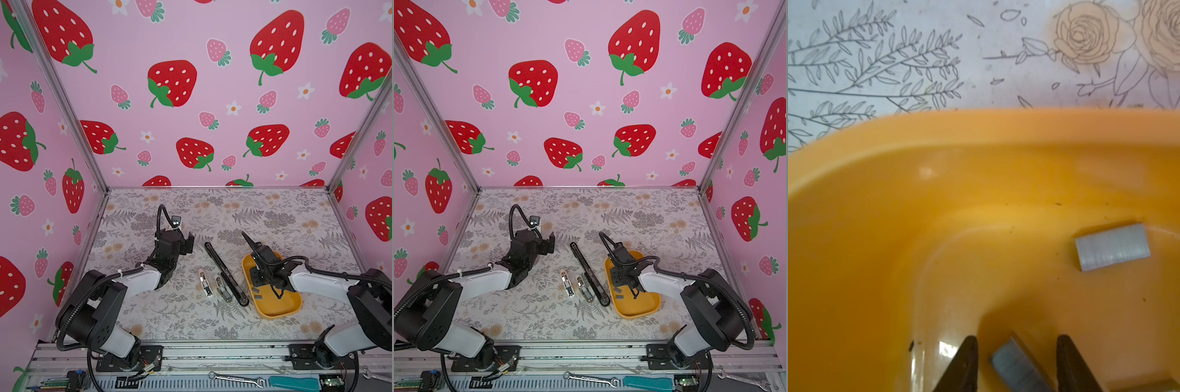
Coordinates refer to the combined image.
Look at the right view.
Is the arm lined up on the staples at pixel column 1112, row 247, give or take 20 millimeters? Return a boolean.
false
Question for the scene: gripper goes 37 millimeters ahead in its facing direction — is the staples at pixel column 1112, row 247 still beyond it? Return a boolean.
false
